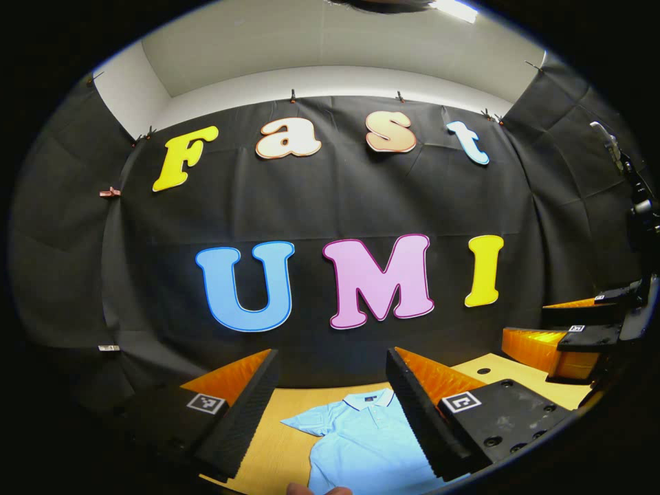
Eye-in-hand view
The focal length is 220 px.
* **depth at the spot at (342, 234):** 64 cm.
* **sensor-to-spot at (200, 117) distance:** 69 cm.
* **the spot at (322, 312) or the spot at (313, 108) farther away:** The spot at (313, 108).
* **the spot at (460, 121) z-depth:** 66 cm.
* **the spot at (357, 352) observed depth:** 62 cm.
* **the spot at (274, 399) depth estimate:** 59 cm.
* **true distance the spot at (357, 352) to the spot at (322, 312):** 19 cm.
* **distance the spot at (460, 121) to the spot at (342, 234):** 77 cm.
